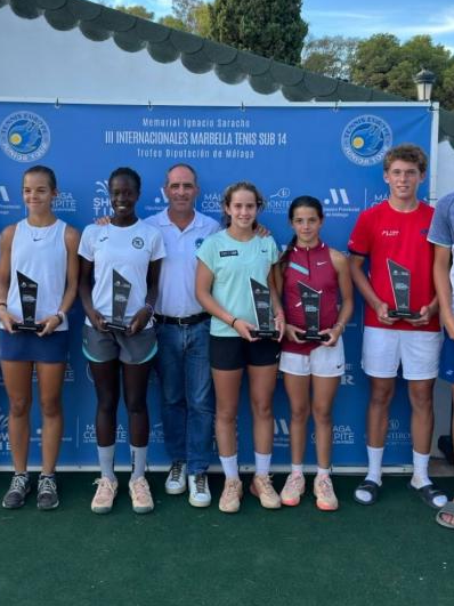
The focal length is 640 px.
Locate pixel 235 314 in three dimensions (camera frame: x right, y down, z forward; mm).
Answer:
(38, 50, 3168)

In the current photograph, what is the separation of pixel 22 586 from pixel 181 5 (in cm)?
3833

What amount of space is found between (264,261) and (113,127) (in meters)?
1.17

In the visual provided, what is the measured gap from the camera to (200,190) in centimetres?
355

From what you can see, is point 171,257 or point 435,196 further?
point 435,196

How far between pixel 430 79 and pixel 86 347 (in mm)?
10346

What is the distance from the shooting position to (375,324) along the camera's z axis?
341 cm

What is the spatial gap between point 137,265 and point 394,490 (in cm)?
189

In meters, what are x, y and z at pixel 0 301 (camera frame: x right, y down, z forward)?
(-1.15, -0.01, 3.18)

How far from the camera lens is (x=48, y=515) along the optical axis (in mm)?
3281

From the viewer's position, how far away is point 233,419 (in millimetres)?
3352

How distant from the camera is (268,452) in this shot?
3471 millimetres

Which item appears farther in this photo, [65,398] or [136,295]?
[65,398]

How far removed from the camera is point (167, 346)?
3.29 m

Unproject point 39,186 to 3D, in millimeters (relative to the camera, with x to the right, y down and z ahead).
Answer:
(-944, -583, 3098)

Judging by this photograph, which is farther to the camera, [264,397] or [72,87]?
[72,87]

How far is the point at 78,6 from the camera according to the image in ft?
13.2

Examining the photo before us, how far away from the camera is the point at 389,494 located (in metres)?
3.65

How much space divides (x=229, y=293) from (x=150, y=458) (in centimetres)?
120

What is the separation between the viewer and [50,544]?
9.91ft

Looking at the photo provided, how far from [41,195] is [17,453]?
1.37 metres
